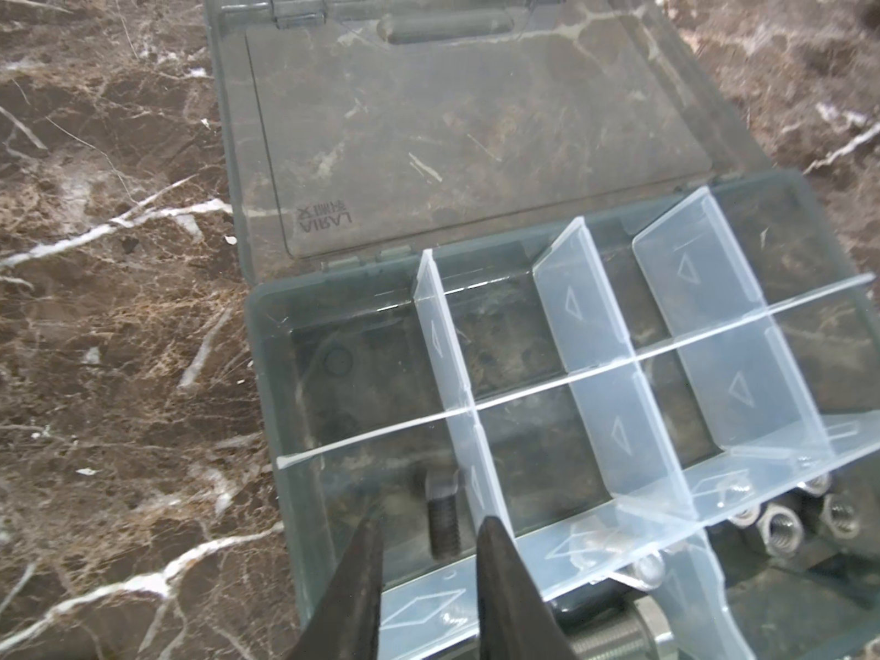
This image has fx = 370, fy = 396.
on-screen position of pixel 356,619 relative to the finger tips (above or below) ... below
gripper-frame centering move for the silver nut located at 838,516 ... right 23 cm / down 9 cm
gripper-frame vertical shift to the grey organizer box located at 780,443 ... down 4 cm
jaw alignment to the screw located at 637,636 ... right 9 cm / down 10 cm
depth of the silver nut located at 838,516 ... 21 cm
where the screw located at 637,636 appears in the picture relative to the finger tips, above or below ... below
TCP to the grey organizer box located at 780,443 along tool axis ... 7 cm
